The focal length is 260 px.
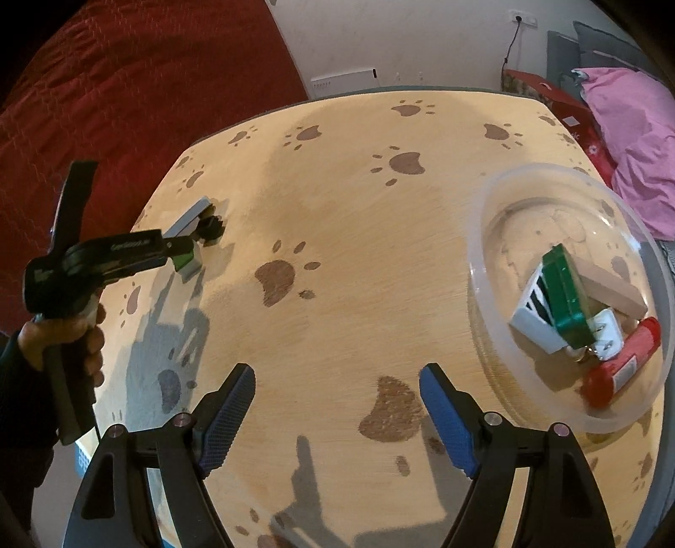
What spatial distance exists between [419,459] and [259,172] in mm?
357

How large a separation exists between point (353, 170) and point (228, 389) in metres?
0.248

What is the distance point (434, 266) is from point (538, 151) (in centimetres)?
23.2

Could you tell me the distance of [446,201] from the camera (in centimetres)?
21.1

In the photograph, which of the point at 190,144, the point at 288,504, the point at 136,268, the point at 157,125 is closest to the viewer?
the point at 288,504

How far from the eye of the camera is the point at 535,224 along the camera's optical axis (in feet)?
0.580

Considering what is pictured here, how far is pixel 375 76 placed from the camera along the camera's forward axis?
1129 mm

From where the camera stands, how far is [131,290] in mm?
297

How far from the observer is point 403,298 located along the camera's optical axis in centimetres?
18.5

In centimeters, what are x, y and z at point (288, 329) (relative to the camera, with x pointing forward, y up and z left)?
(20.0, -2.5, 3.9)

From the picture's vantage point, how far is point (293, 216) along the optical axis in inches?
9.85

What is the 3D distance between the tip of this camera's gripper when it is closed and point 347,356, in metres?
0.050

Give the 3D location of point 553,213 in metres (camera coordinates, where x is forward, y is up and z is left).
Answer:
(0.175, 0.079, -0.204)

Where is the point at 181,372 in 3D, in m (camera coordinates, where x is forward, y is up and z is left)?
(0.211, -0.073, 0.152)

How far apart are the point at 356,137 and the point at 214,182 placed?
22.2 cm

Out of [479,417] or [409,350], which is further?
[409,350]

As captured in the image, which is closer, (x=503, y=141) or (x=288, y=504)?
(x=288, y=504)

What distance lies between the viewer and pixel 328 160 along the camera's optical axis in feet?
0.913

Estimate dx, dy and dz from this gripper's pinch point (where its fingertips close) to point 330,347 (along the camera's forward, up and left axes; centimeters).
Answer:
(5.5, 0.1, 0.7)

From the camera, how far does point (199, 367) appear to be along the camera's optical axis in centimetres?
20.8

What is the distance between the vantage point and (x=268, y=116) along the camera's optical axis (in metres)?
0.403

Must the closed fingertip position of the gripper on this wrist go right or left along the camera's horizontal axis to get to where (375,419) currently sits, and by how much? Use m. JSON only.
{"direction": "right", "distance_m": 0.022}

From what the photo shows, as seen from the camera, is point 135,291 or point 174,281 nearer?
point 174,281

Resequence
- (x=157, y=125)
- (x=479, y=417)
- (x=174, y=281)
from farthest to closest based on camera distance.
(x=157, y=125) > (x=174, y=281) > (x=479, y=417)

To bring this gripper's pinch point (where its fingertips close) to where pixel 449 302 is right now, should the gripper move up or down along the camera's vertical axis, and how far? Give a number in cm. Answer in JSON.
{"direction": "up", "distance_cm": 3.3}

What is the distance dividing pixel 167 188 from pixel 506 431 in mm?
591

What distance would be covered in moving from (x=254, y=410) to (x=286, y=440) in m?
0.035
